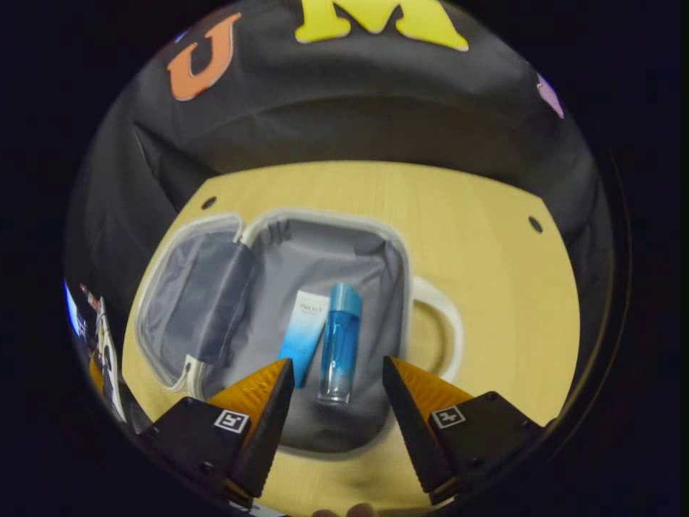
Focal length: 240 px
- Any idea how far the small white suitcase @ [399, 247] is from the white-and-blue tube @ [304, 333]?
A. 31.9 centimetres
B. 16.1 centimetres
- B.
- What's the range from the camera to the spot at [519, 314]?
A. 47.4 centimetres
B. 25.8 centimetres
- B.
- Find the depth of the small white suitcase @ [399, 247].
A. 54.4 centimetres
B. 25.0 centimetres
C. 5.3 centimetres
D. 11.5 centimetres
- B.
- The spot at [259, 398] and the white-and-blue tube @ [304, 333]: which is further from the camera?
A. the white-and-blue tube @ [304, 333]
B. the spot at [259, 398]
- A.
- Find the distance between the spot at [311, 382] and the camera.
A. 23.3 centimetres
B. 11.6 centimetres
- A.
